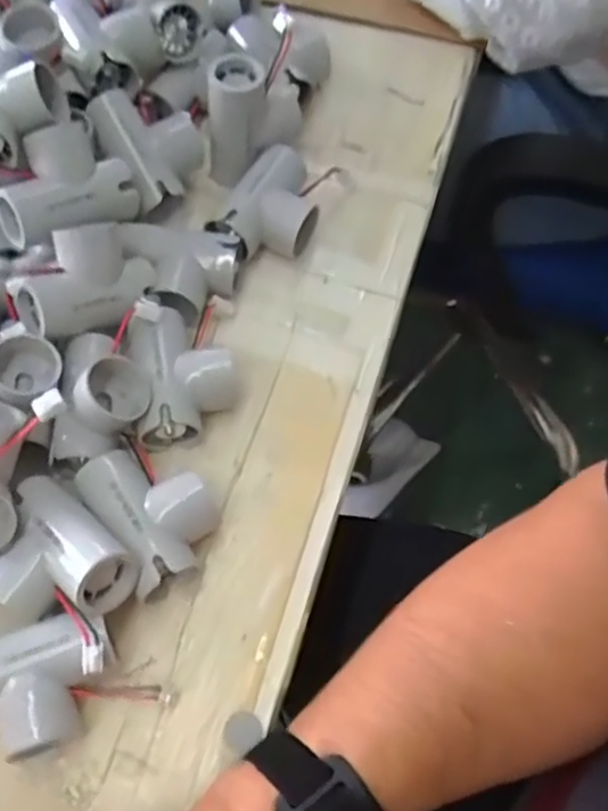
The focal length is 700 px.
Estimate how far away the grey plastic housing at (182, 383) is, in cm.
38.9
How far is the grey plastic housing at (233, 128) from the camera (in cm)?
44.3
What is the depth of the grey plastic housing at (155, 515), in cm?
36.0
